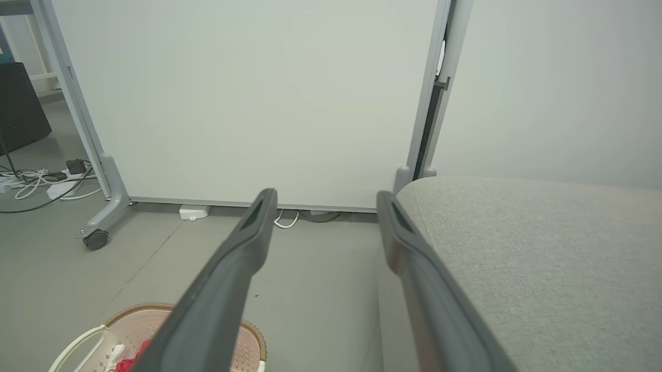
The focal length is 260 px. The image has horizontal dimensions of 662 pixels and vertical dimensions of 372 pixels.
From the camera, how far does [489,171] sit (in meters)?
0.757

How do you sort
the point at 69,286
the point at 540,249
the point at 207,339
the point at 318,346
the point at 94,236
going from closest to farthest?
the point at 207,339 < the point at 540,249 < the point at 318,346 < the point at 69,286 < the point at 94,236

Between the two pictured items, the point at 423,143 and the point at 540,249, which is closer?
the point at 540,249

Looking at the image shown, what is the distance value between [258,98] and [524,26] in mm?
670

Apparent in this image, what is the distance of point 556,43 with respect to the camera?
0.568 m

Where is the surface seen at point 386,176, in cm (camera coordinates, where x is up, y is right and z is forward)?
(2.4, 18.0, 78.6)

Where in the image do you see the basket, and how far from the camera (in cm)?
(150, 320), 44.2 cm

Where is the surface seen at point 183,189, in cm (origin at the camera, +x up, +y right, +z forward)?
(-1.6, -48.5, 84.3)

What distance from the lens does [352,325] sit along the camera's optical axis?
578mm

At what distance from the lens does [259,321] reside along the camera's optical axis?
58.1 centimetres

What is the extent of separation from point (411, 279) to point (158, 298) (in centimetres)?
75.5

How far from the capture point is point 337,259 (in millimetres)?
754

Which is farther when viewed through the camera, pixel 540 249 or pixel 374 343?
pixel 374 343

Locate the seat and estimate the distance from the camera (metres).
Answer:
[543, 248], 0.293 metres

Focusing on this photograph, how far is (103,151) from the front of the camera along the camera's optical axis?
78.5cm

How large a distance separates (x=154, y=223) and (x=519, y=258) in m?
1.010

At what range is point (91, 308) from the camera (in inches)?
23.06

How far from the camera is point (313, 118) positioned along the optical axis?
703 millimetres

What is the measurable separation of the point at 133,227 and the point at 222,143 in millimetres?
449
